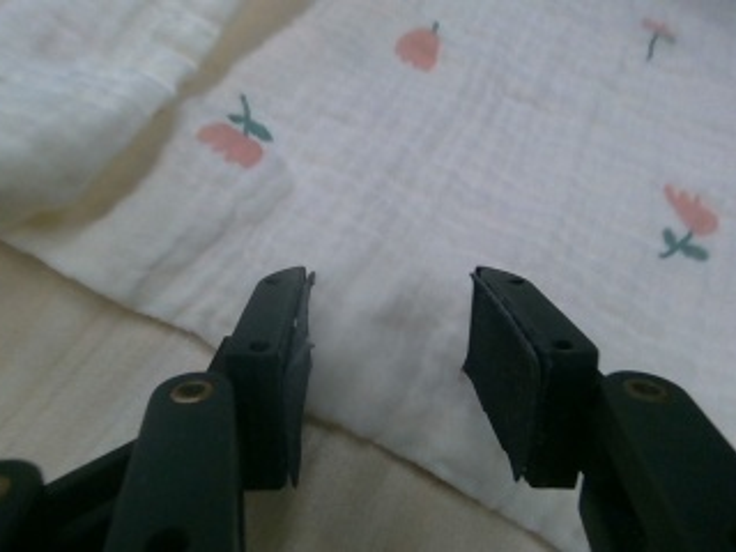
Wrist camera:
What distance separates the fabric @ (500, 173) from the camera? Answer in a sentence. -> The camera is separated from the fabric @ (500, 173) by 18 cm.
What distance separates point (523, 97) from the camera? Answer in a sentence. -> The camera is separated from point (523, 97) by 20 cm.
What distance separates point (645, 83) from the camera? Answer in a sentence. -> The camera is separated from point (645, 83) by 22 cm.
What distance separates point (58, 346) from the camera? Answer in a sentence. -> The camera is separated from point (58, 346) by 12 cm.
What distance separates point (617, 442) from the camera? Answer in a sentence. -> The camera is separated from point (617, 442) by 6 cm.
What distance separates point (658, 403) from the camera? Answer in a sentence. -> The camera is separated from point (658, 403) by 7 cm.
